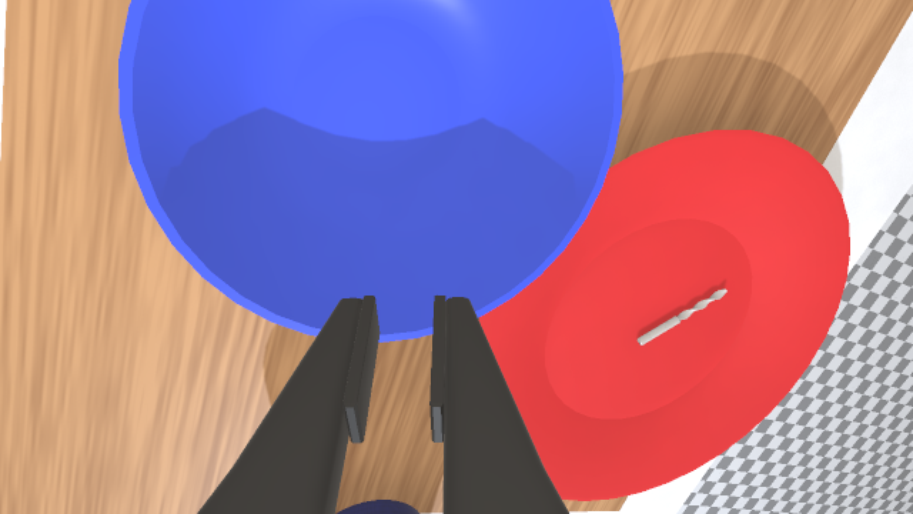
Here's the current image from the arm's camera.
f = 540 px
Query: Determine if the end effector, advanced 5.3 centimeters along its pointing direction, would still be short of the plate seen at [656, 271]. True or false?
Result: true
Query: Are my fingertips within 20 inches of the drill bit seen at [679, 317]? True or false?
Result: true
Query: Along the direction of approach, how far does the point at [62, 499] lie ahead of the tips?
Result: 3.9 centimeters
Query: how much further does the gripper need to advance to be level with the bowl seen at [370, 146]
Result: 10.0 centimeters
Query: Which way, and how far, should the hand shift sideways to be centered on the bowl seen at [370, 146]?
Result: left by 2.1 centimeters
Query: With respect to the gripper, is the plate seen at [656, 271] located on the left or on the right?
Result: right
